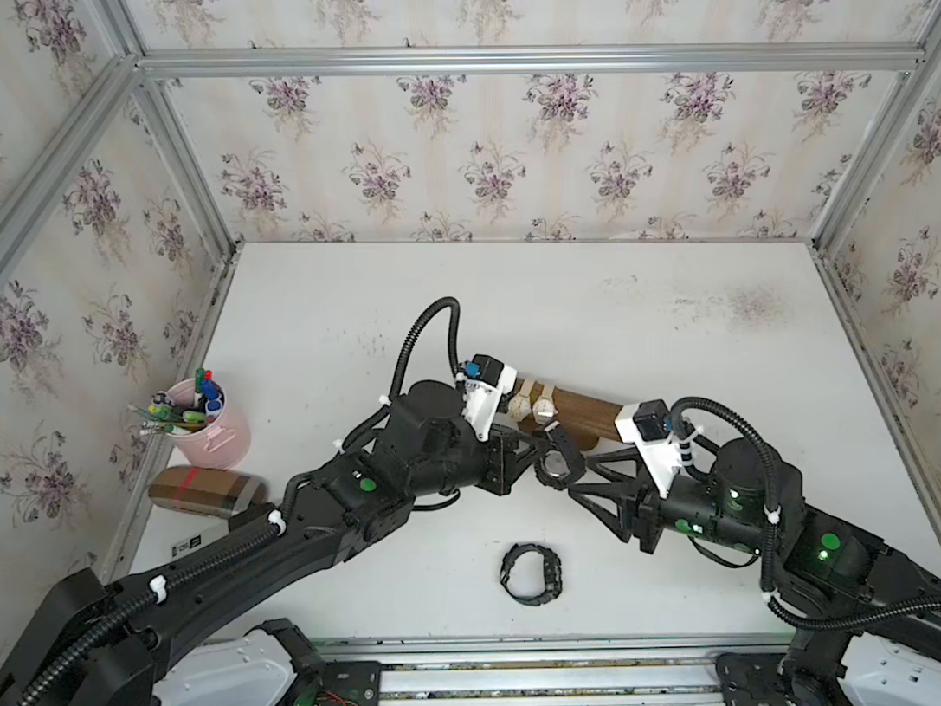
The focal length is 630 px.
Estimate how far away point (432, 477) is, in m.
0.643
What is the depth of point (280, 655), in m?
0.627
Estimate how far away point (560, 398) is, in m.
0.906
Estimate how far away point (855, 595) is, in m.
0.522
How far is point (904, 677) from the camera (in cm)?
59.0
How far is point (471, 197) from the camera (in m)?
1.183
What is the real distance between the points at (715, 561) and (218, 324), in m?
0.876
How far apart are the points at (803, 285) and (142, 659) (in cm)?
111.7
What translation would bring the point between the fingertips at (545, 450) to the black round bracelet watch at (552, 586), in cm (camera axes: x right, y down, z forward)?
1.0, 17.3, 2.1
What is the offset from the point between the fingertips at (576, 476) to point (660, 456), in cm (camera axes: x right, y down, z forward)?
7.5, -4.0, -7.9
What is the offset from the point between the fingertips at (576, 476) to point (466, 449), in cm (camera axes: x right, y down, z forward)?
-12.0, -3.6, -2.6
